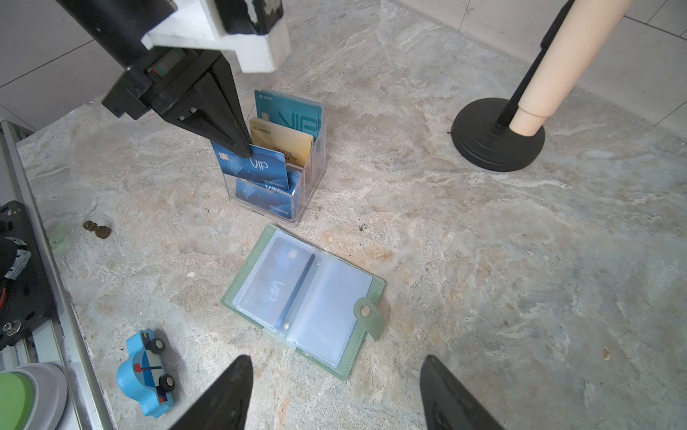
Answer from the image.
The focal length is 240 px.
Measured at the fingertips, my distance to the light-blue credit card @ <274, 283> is 0.190 m.
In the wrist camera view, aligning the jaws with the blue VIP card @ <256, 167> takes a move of 0.082 m left and 0.025 m up.
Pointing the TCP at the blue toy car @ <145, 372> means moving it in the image down.
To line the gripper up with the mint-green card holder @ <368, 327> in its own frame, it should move 0.038 m right and 0.095 m down.
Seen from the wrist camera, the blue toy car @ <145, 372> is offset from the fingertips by 0.175 m left.
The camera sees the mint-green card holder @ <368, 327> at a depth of 0.233 m.
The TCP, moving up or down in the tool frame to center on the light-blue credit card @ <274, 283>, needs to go 0.085 m down.
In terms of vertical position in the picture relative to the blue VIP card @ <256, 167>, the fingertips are further down.
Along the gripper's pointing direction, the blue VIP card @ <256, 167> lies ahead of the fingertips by 0.212 m.
